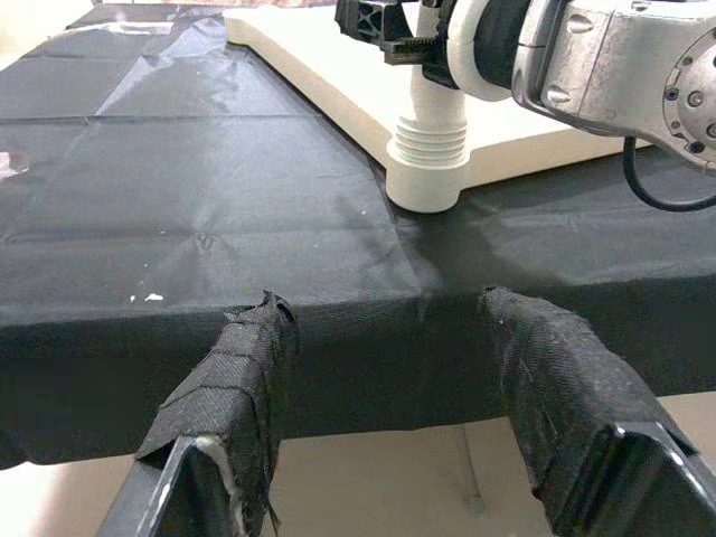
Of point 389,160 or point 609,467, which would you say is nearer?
point 609,467

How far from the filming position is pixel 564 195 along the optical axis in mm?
310

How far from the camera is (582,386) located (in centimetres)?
6.8

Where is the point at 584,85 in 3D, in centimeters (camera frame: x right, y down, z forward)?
(8.4, -6.9, 17.1)

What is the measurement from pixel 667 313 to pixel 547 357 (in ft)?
0.73

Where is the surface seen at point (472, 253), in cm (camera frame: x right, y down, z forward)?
(6.2, -0.8, 25.6)

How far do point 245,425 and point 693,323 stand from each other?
28.1 cm

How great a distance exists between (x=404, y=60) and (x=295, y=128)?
0.19 meters

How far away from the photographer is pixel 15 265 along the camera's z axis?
0.24m

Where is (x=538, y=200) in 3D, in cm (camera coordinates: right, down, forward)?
(11.8, -4.5, 30.4)

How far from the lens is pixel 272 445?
8.1 centimetres

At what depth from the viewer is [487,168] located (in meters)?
0.31

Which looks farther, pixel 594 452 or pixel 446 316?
pixel 446 316

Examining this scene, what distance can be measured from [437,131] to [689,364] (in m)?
0.21

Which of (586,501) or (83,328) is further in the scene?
(83,328)

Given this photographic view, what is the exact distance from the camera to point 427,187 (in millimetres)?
280

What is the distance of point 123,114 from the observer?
0.41 m

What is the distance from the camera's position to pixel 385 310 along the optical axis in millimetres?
229

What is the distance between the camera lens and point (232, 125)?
15.71 inches

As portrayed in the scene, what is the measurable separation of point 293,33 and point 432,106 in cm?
35.6

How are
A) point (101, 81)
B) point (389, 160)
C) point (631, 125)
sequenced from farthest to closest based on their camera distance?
point (101, 81), point (389, 160), point (631, 125)

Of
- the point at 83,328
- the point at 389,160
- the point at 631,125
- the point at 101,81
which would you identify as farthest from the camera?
the point at 101,81

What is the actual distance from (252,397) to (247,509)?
1.8cm
